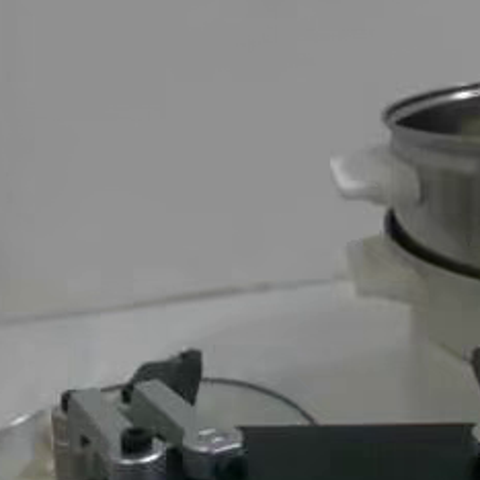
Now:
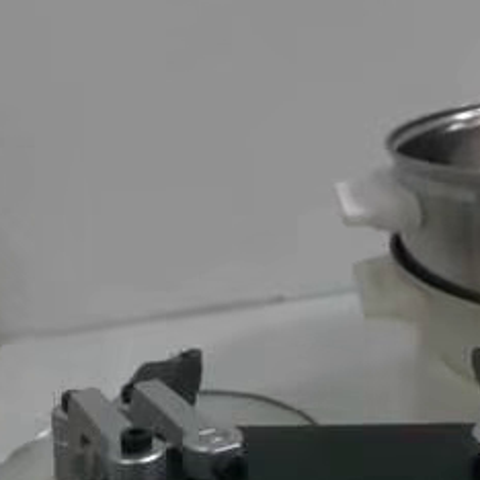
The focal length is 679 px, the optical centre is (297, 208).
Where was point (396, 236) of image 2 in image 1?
[391, 215]
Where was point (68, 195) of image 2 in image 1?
[50, 176]
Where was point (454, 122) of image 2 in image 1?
[453, 101]
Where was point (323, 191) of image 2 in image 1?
[312, 176]
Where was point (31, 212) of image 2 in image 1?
[11, 193]
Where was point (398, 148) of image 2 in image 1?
[397, 122]
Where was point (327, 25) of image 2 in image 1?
[319, 5]
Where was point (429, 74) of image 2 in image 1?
[423, 58]
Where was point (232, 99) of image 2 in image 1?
[221, 79]
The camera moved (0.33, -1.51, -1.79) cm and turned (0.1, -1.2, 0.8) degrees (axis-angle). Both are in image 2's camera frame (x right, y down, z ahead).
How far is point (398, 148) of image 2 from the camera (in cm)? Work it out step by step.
Same point in image 1: (397, 122)
Lens distortion: small
Corrected for the turn = (397, 122) rotated by (-0.1, 1.2, -0.8) degrees = (410, 121)
Shift in y = 121 − 148 = -27 px
Pixels from centre = 121 − 208 = -87 px
Depth = (focal length × move down − pixels from centre × move ahead) ÷ shift = (679 × (-1.51) − (-87) × (-1.79)) ÷ (-27) = (-1025.29 − 155.73) ÷ (-27) = -1181.02 ÷ (-27) = 43.7 cm
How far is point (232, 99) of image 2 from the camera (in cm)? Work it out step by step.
Same point in image 1: (221, 79)
Lens distortion: small
Corrected for the turn = (221, 79) rotated by (-0.1, 1.2, -0.8) degrees = (234, 81)
Shift in y = 81 − 99 = -18 px
Pixels from centre = 81 − 208 = -127 px
Depth = (focal length × move down − pixels from centre × move ahead) ÷ shift = (679 × (-1.51) − (-127) × (-1.79)) ÷ (-18) = (-1025.29 − 227.33) ÷ (-18) = -1252.62 ÷ (-18) = 69.6 cm
